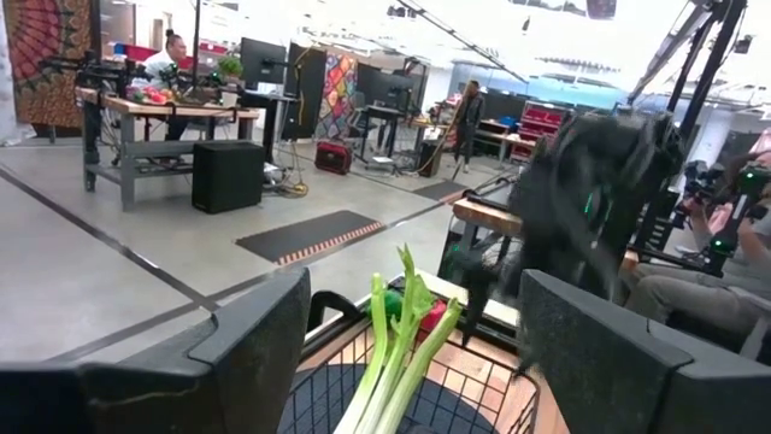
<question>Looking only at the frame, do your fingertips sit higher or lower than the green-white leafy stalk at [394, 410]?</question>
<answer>higher</answer>
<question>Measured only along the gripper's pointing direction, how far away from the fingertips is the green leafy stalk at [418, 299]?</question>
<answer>36.4 cm</answer>
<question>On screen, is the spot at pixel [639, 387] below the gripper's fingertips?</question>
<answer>yes</answer>
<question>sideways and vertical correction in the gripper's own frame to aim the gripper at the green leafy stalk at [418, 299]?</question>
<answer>right 3.0 cm, down 22.6 cm</answer>
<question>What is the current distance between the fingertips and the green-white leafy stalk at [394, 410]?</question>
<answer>38.4 cm</answer>
